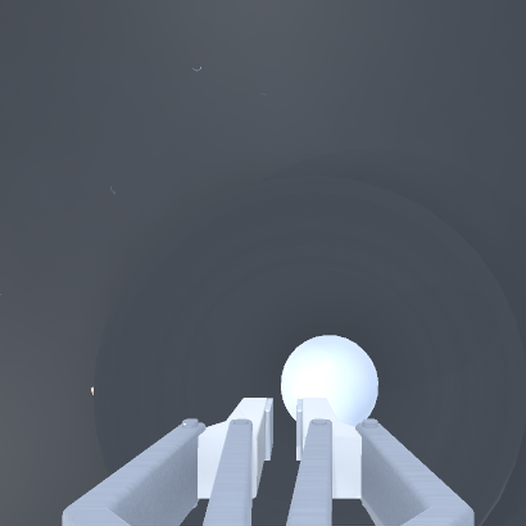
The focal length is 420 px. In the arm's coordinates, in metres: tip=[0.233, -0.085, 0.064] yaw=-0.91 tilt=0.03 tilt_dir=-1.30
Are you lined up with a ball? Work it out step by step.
Ball: at (331, 377)
Going straight down, the gripper lands at: (286, 376)
Gap right in the image ≈ 0.024 m
Gap up in the image ≈ 0.003 m
Image right, in the arm's axes = (cos(yaw), sin(yaw)) = (cos(-0.91), sin(-0.91)) = (0.614, -0.790)
Image up, in the arm's axes = (-sin(yaw), cos(yaw)) = (0.790, 0.614)
Move = gap right × image right + gap up × image up = 0.024 × (0.614, -0.790) + 0.003 × (0.790, 0.614) = (0.017, -0.017) m
Target = tip + move = (0.233, -0.085) + (0.017, -0.017) = (0.250, -0.102) m
Length of the move = √(0.017² + (-0.017)²) = 0.024 m
Lined up (within 0.02 m)? 0.024 ≥ 0.02, so no
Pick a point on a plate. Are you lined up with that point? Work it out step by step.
Plate: at (299, 286)
Going straight down, the gripper lands at: (286, 376)
Gap right in the image ≈ 0.008 m
Gap up in the image ≈ 0.049 m
Image right, in the arm's axes = (cos(yaw), sin(yaw)) = (cos(-0.91), sin(-0.91)) = (0.614, -0.790)
Image up, in the arm's axes = (-sin(yaw), cos(yaw)) = (0.790, 0.614)
Move = gap right × image right + gap up × image up = 0.008 × (0.614, -0.790) + 0.049 × (0.790, 0.614) = (0.044, 0.024) m
Target = tip + move = (0.233, -0.085) + (0.044, 0.024) = (0.277, -0.061) m
Length of the move = √(0.044² + 0.024²) = 0.050 m
Lined up (within 0.02 m)? 0.050 ≥ 0.02, so no
